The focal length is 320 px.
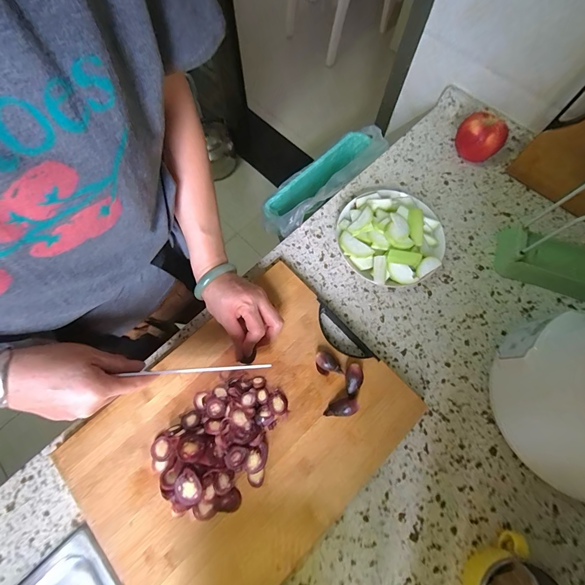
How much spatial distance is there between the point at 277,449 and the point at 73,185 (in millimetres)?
363

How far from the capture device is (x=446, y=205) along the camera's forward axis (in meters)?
0.555

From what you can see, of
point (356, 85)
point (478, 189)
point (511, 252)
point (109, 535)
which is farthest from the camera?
point (356, 85)

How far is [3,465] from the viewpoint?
1.098 meters

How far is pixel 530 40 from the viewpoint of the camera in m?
0.482

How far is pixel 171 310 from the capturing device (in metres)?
0.514

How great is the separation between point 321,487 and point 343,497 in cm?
2.9

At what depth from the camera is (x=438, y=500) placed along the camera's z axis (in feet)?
1.375

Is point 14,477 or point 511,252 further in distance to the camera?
point 511,252

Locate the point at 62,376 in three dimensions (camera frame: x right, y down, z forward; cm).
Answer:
(-21.3, 7.7, 29.4)

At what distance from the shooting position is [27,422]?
1.144 meters

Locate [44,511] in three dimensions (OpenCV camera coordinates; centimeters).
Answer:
(-31.3, 27.4, 40.8)

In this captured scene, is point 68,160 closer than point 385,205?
Yes

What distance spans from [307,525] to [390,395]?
183mm

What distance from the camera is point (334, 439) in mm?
416

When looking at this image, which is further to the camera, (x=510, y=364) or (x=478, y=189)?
(x=478, y=189)

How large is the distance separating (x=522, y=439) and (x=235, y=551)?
0.362 metres

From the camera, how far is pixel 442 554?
1.319 feet

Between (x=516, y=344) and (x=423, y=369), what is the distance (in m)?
0.121

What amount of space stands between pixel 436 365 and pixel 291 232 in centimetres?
30.4

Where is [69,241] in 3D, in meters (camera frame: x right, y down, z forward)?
(-0.173, -0.040, 0.240)

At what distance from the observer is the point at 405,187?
0.564m

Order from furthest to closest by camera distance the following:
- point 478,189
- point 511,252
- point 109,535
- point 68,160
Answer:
point 478,189
point 511,252
point 109,535
point 68,160
